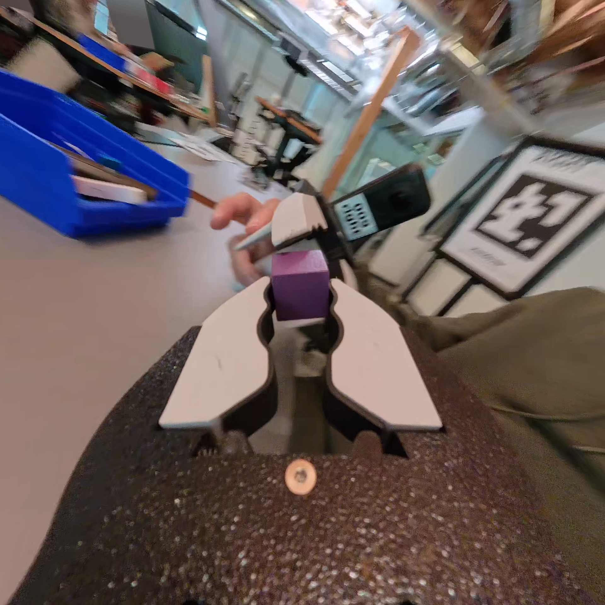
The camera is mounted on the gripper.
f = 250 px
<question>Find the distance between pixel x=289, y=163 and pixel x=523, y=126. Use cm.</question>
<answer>That's roughly 277.2 centimetres.</answer>
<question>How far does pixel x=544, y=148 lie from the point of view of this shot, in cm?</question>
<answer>53.2 centimetres from the camera.</answer>
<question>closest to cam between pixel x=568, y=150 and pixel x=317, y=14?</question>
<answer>That would be pixel x=568, y=150.</answer>
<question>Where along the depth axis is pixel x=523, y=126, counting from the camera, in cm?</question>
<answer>Maybe 297.0 centimetres.</answer>
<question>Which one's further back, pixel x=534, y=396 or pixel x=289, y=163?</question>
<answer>Pixel x=289, y=163, I'd say.</answer>
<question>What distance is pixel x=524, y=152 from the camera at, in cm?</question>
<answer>The camera is 55.9 centimetres from pixel x=524, y=152.</answer>
